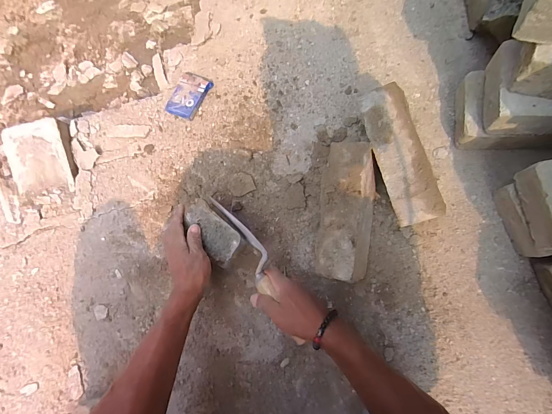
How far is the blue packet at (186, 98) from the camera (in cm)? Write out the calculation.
Opposite edges: (200, 75), (177, 116)
True size ~ 9.8 cm
Apparent size = sqrt((200 - 177)**2 + (116 - 75)**2) = 47 px
Focal length ~ 290 px
Distance from the camera = focal length * true size / apparent size = 290 * 9.8 / 47 = 60.5 cm
